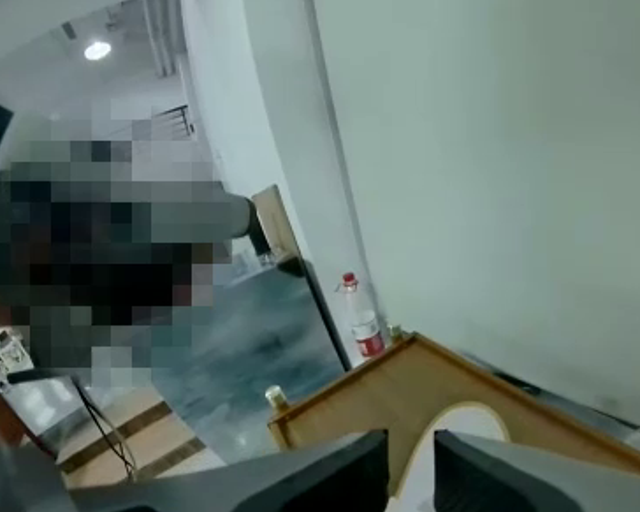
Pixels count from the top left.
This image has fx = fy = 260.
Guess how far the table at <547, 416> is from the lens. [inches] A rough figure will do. 8 in
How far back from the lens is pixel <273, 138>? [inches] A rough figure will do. 27 in
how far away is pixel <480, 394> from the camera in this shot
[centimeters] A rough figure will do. 28 cm
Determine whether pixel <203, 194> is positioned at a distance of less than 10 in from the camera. yep
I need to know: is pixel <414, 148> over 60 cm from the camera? nope
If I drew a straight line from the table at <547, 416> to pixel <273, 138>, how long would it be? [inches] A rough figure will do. 31 in
